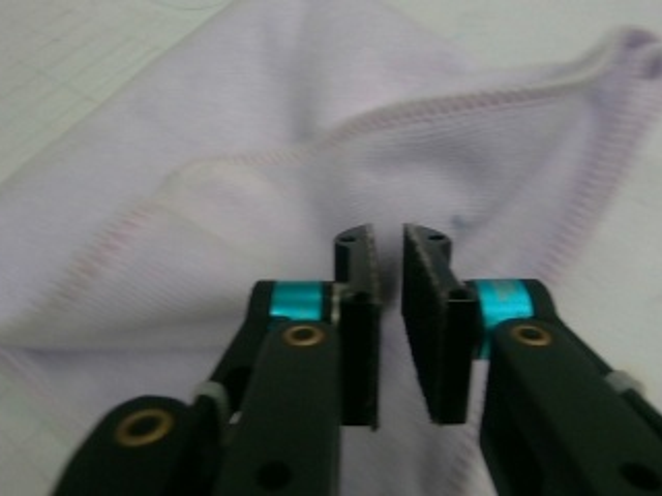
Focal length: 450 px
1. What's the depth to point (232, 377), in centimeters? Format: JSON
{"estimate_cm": 7.0}
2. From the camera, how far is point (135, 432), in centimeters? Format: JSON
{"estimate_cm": 5.7}
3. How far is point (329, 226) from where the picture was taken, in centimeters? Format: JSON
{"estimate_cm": 16.0}
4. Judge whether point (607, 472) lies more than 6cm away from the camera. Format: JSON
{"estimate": false}
